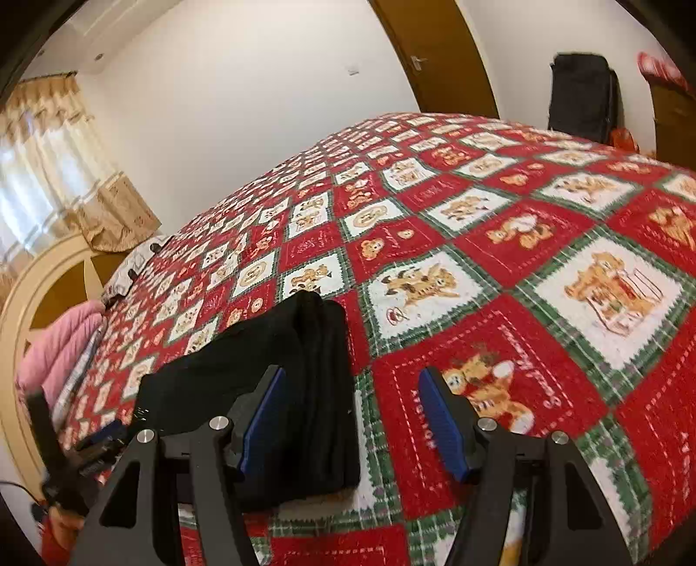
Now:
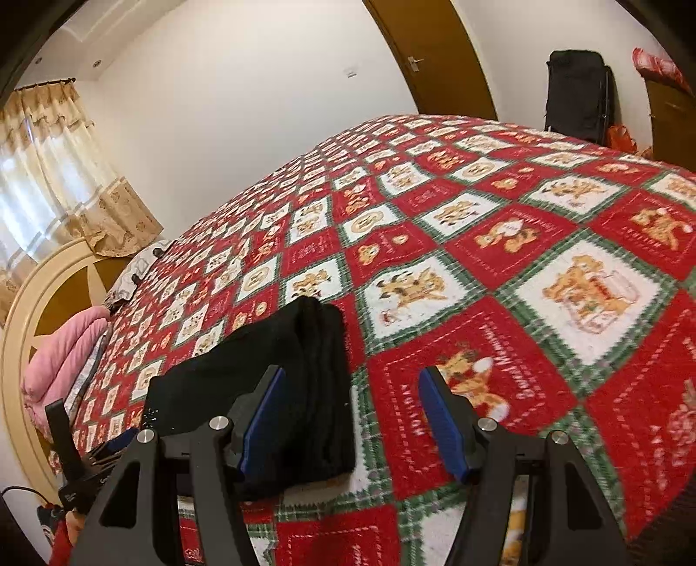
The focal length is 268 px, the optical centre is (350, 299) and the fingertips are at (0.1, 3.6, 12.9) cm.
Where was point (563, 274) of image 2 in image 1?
[584, 272]
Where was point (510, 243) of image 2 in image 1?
[524, 238]
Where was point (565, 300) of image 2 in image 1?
[589, 299]
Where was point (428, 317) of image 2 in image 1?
[439, 316]
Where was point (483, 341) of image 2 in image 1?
[501, 343]
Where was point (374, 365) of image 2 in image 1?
[380, 368]
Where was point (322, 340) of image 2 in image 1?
[323, 336]
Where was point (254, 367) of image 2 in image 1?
[249, 364]
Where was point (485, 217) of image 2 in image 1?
[496, 212]
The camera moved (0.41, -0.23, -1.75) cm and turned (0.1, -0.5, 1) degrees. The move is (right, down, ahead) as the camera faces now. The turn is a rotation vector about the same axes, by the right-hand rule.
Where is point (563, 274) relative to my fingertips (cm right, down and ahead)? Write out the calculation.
In image 1: (584, 272)
Lens distortion: too large to triangulate
Depth ≈ 12.6 cm
Right of the camera ≈ 13.1 cm
Down from the camera ≈ -1.6 cm
From the fingertips = (right, down, depth) − fingertips = (13.1, -1.6, 12.6) − (0.1, 3.6, 12.9) = (13.0, -5.2, -0.3) cm
Between the fingers? no
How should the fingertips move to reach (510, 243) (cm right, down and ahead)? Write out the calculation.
In image 1: (524, 238)
Lens distortion: too large to triangulate
Depth ≈ 18.0 cm
Right of the camera ≈ 12.5 cm
Down from the camera ≈ -4.4 cm
From the fingertips = (right, down, depth) − fingertips = (12.5, -4.4, 18.0) − (0.1, 3.6, 12.9) = (12.4, -8.0, 5.1) cm
Between the fingers? no
